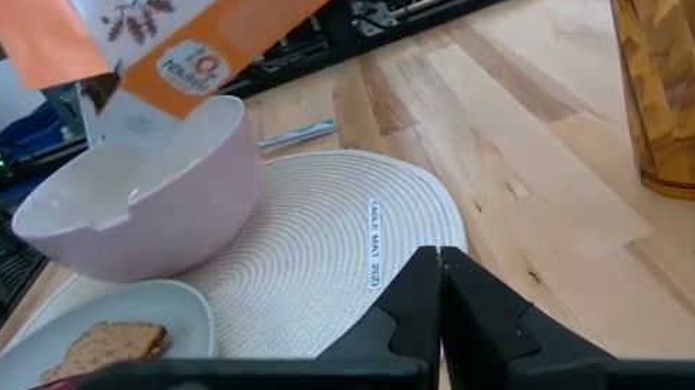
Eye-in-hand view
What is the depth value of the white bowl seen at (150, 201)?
30.7cm.

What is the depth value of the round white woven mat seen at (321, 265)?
33.2cm.

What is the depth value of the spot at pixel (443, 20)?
71.4cm.

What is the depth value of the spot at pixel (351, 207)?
37.9cm.

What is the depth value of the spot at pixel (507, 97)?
43.8cm.

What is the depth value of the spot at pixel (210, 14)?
28.7cm.

